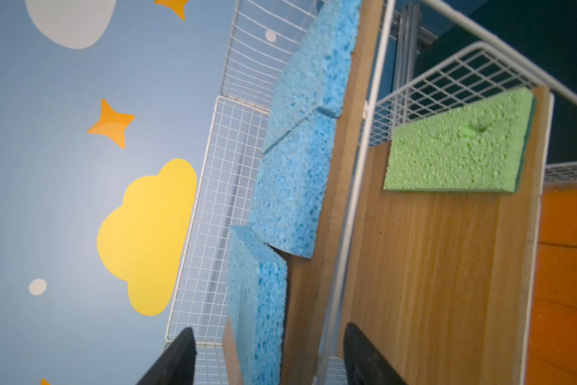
A gripper sweeps horizontally across the image from the right edge to the left edge. Which does it pass first, the green sponge @ (460, 151) or the light blue sponge @ (256, 266)? Answer in JSON.

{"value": "the green sponge"}

Suppose a hand presses on the camera-view right side of the green sponge @ (460, 151) and shoves it sideways; will the green sponge @ (460, 151) go away from the gripper or toward the gripper? Answer in JSON.

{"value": "toward the gripper"}

Of the green sponge @ (460, 151) and the light blue sponge @ (256, 266), is the green sponge @ (460, 151) the one that isn't nearer the camera? Answer in JSON.

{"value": "yes"}

